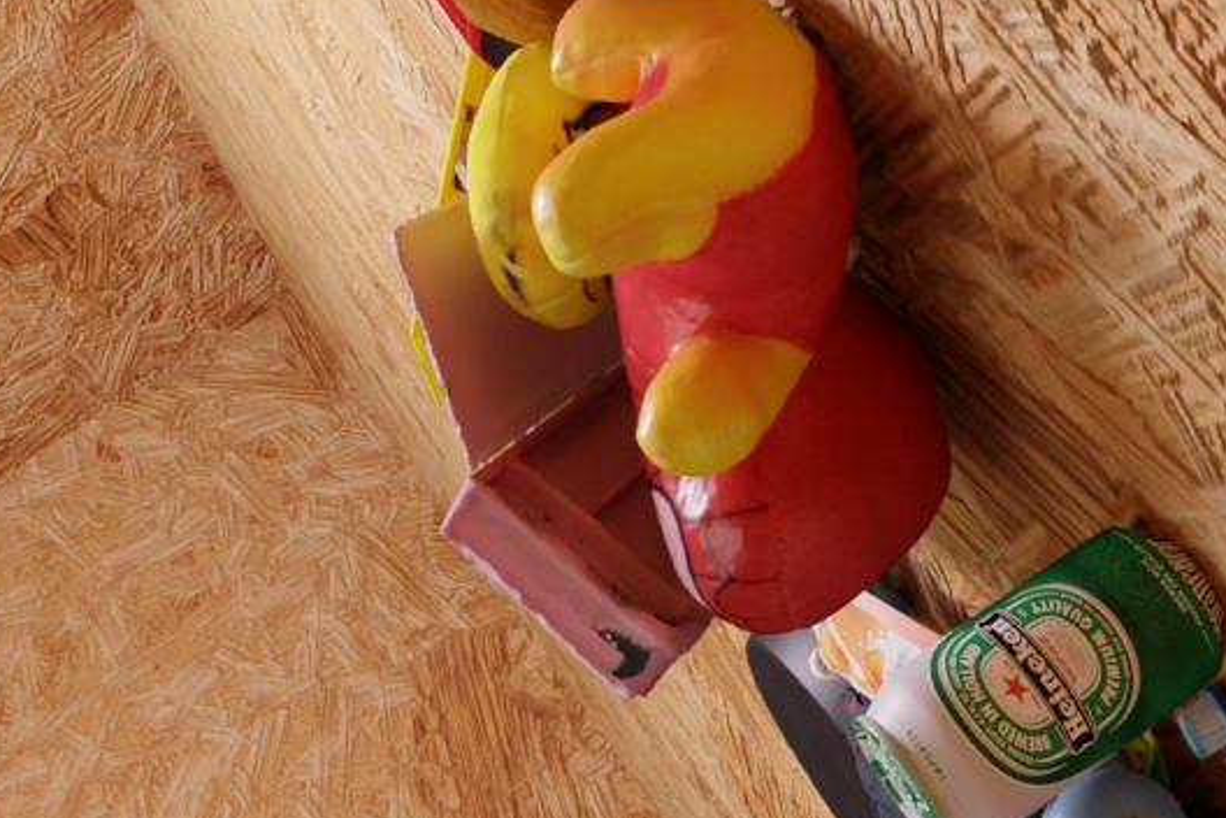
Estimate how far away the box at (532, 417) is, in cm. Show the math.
Edges: (453, 198), (618, 693)
Actual size ~ 19.1 cm
Size in pixels = sqrt((618 - 453)**2 + (693 - 198)**2) = 522 px
Focal length ~ 2130 px
Distance = focal length * actual size / size in pixels = 2130 * 19.1 / 522 = 77.9 cm
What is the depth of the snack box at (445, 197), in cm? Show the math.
Edges: (481, 48), (433, 390)
Actual size ~ 15.7 cm
Size in pixels = sqrt((481 - 433)**2 + (390 - 48)**2) = 345 px
Distance = focal length * actual size / size in pixels = 2130 * 15.7 / 345 = 96.9 cm
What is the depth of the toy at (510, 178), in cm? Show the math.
Edges: (522, 46), (550, 327)
Actual size ~ 9.2 cm
Size in pixels = sqrt((550 - 522)**2 + (327 - 46)**2) = 282 px
Distance = focal length * actual size / size in pixels = 2130 * 9.2 / 282 = 69.5 cm
